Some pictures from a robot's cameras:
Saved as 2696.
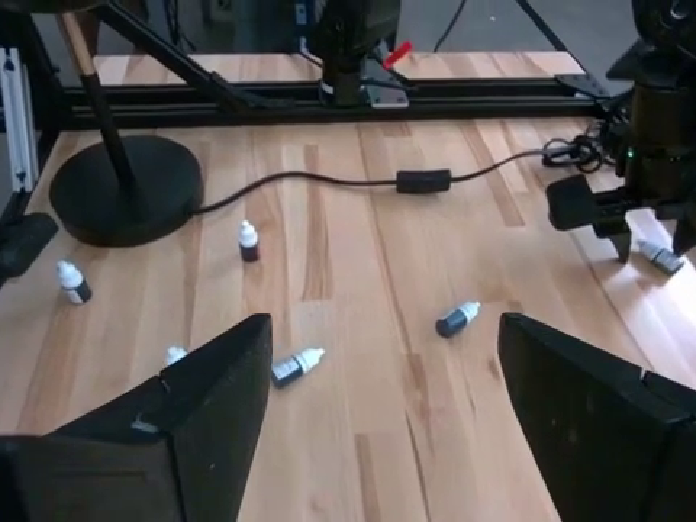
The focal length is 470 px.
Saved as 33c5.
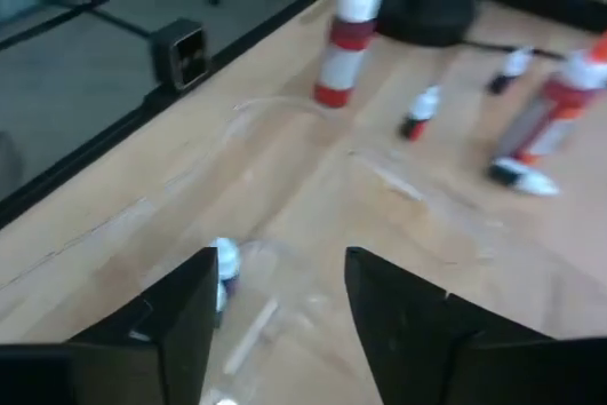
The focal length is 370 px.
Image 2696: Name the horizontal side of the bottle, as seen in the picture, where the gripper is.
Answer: right
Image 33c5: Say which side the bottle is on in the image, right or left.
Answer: right
